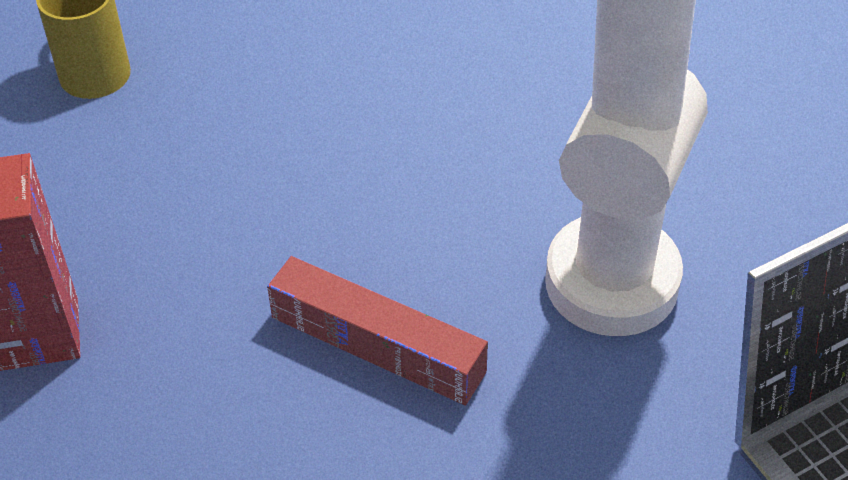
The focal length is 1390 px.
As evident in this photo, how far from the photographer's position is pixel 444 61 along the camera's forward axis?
1.425 metres

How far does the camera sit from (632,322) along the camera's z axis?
1.184 m

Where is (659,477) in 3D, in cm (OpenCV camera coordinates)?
(18.9, 19.0, 111.4)

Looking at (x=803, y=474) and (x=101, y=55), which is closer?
(x=803, y=474)

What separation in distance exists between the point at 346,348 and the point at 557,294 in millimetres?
188

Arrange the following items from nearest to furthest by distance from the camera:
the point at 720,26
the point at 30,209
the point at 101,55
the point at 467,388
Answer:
the point at 30,209 → the point at 467,388 → the point at 101,55 → the point at 720,26

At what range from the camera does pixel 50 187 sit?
4.328ft

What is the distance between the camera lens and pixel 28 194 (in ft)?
3.479

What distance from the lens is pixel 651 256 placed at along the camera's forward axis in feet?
3.843

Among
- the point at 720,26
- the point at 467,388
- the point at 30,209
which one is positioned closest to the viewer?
the point at 30,209

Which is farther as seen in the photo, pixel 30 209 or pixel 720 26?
pixel 720 26

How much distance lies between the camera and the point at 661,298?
1185 mm

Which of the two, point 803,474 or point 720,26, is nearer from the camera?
point 803,474

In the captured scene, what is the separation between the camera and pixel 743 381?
1071 mm

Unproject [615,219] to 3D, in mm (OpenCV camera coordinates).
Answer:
(154, -16, 1120)

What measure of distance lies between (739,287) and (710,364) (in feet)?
0.296

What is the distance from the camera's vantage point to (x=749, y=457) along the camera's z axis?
111.3cm

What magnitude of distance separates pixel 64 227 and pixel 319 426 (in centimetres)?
32.8

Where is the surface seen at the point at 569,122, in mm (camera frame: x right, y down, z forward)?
(143, -116, 1368)

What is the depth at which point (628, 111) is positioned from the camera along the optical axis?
1.026 meters

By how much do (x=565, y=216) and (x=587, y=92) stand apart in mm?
167

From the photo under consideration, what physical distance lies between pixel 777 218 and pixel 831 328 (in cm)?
22.0

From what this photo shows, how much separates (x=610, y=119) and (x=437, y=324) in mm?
234
